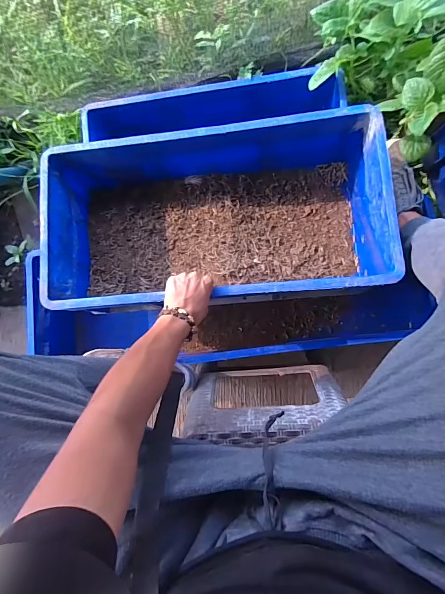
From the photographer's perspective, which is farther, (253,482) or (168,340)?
(168,340)

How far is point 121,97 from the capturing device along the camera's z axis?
841 mm

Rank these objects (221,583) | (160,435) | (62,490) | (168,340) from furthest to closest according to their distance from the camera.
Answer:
(168,340) > (160,435) > (221,583) > (62,490)

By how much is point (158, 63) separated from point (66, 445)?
0.999m

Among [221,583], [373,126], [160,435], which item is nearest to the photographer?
[221,583]

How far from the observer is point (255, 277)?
757 millimetres

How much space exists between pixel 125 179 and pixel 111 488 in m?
0.697

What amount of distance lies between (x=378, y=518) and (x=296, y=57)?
967 millimetres

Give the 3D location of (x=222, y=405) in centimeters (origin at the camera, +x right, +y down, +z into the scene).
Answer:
(0.1, 31.0, 98.2)

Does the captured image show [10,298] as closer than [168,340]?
No

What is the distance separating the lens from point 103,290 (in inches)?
30.73

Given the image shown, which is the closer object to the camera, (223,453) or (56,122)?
(223,453)

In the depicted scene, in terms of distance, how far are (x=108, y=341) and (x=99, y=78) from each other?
0.781 meters

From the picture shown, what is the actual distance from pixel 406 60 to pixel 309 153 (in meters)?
0.317

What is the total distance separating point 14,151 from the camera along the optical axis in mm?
983

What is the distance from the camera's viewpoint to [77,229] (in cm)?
75.9

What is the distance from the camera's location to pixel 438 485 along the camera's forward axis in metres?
0.335

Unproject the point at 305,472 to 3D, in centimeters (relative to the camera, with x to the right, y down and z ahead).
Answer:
(9.0, 18.8, 36.9)

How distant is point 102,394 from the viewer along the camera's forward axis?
34.2 centimetres

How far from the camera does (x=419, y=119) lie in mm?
627

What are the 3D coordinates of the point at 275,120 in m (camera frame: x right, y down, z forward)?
(0.100, -0.336, 0.620)

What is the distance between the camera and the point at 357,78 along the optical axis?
2.678 feet

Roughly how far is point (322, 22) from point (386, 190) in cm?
41.4
